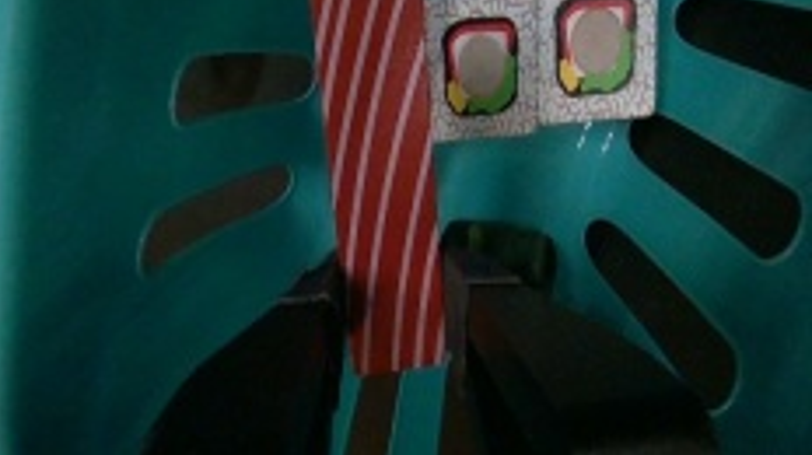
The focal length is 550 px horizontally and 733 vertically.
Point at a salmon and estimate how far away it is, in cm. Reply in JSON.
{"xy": [383, 148], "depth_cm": 12.6}
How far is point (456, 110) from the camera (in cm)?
17.3
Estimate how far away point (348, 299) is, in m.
0.13
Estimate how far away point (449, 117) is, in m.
0.17
